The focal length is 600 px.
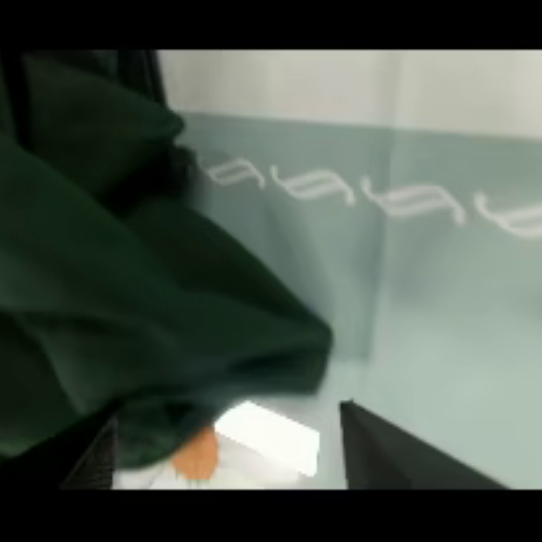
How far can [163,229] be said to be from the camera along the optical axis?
208 millimetres

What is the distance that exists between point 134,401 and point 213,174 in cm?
8.6

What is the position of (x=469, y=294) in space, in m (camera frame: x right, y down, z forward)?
(0.054, 0.007, 0.168)

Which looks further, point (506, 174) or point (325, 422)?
point (325, 422)

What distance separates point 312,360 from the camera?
203 millimetres

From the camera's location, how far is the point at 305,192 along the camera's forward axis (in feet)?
0.643

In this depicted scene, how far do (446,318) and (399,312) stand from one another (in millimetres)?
14

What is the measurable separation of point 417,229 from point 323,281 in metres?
0.037

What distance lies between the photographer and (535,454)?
0.166m

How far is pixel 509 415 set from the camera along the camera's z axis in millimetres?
168

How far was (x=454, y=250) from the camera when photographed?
0.169 meters

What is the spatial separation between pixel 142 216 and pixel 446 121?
0.105 m

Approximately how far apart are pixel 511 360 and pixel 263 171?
9.7 cm

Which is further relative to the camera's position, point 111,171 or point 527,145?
point 111,171

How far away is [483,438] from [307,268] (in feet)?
0.241

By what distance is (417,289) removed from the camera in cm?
17.8

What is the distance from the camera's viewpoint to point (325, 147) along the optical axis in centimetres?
18.8

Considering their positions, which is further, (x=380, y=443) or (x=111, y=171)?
(x=111, y=171)

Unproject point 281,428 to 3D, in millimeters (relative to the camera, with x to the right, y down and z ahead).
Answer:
(4, 58, 221)

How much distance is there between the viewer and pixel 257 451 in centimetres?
23.1

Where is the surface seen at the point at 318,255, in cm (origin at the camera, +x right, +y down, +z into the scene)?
(1.5, -0.5, 19.7)
